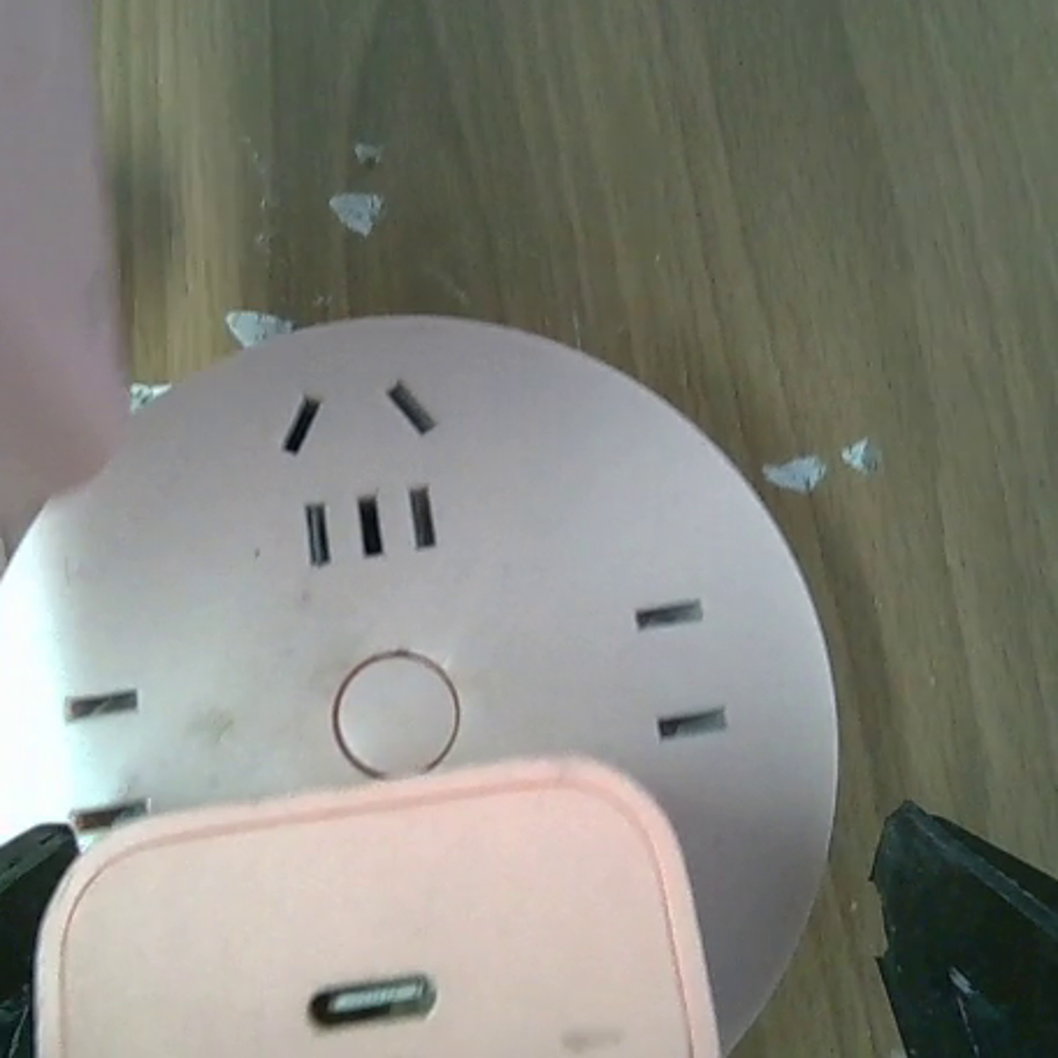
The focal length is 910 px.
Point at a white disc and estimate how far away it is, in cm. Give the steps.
Position in the image: (448, 523)
Endpoints: (26, 536), (835, 742)
Size in the image = sqrt((835 - 26)^2 + (742 - 536)^2) = 835 px
True size: about 9.8 cm
Distance from the camera = focal length * true size / size in the image = 910 * 9.8 / 835 = 10.7 cm
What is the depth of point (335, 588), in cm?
10.7
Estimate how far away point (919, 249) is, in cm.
15.0
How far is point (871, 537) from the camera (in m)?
0.138
